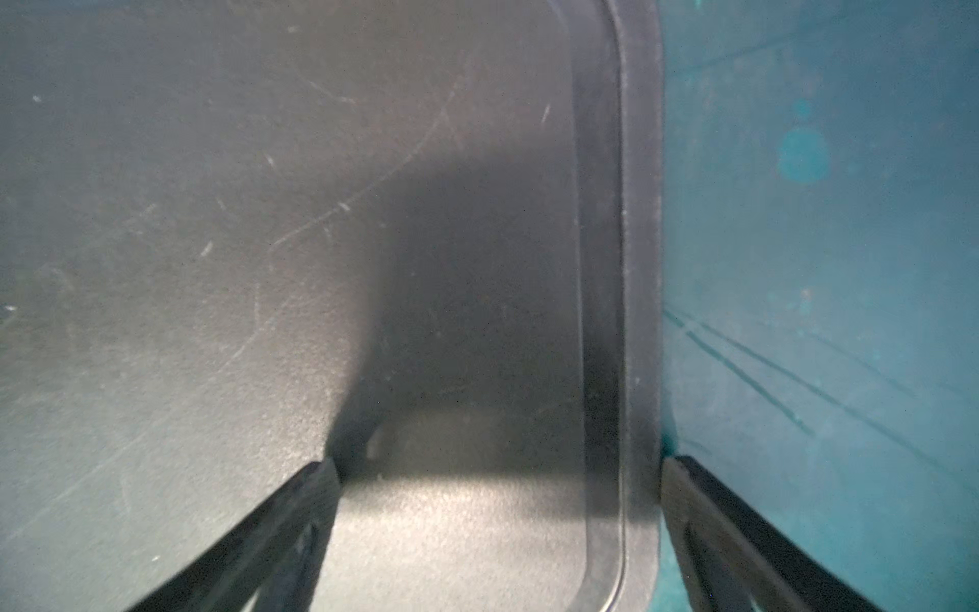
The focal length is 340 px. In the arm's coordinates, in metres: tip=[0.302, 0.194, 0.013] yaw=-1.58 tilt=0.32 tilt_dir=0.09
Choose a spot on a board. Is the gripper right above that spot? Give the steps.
Board: pixel (212, 264)
Where the gripper would land: (490, 485)
Gap right in the picture ~ -0.073 m
Gap up in the picture ~ 0.058 m
Picture right, in the arm's axes = (cos(yaw), sin(yaw)) = (cos(-1.58), sin(-1.58)) = (-0.009, -1.000)
Picture up, in the arm's axes = (-sin(yaw), cos(yaw)) = (1.000, -0.009)
Move = gap right * picture right + gap up * picture up = -0.073 * (-0.009, -1.000) + 0.058 * (1.000, -0.009) = (0.059, 0.072) m
New position = tip + move = (0.302, 0.194) + (0.059, 0.072) = (0.361, 0.266) m
Distance to move = sqrt(0.059**2 + 0.072**2) = 0.093 m
Lined up (within 0.02 m)? 0.093 >= 0.02, so no
